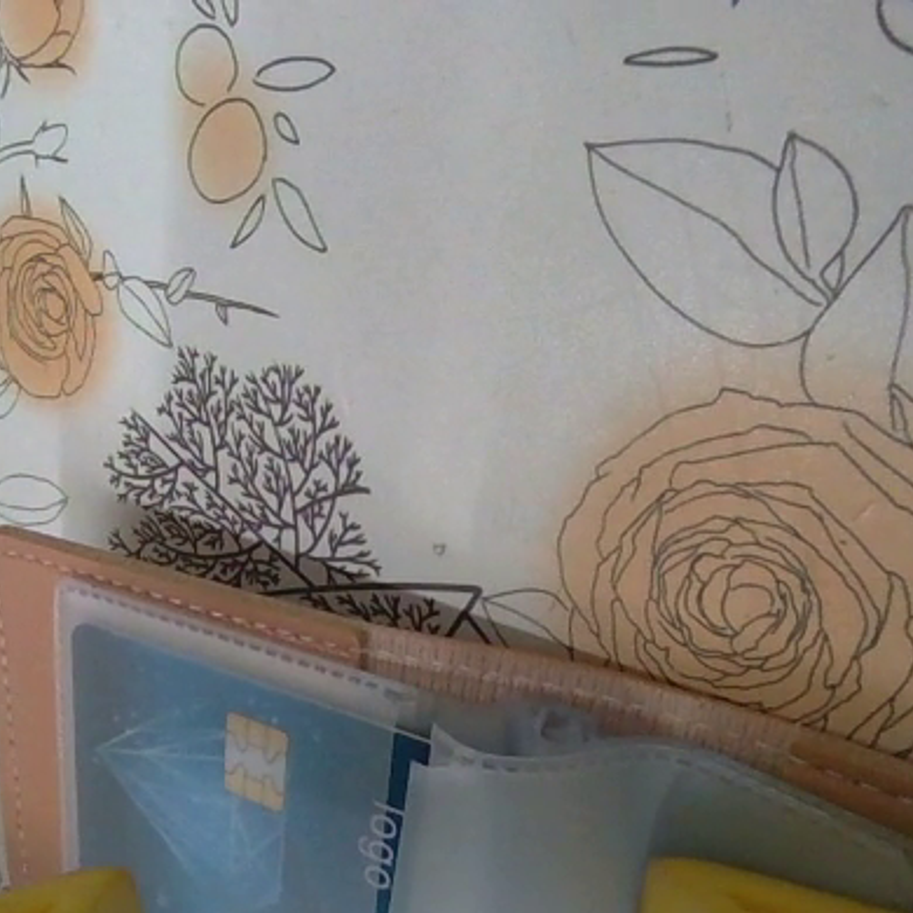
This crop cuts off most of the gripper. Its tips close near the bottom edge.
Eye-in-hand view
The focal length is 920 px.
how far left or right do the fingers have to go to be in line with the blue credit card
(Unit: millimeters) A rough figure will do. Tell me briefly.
Approximately 17mm to the left.
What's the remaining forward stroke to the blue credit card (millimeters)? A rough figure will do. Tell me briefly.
Approximately 20mm.
